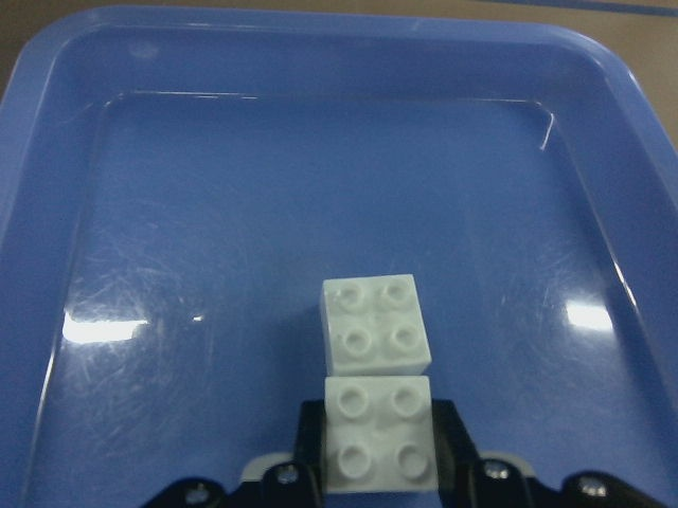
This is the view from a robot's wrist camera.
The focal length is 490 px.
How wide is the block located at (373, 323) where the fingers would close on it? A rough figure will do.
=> 3 cm
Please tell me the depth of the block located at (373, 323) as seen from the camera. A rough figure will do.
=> 16 cm
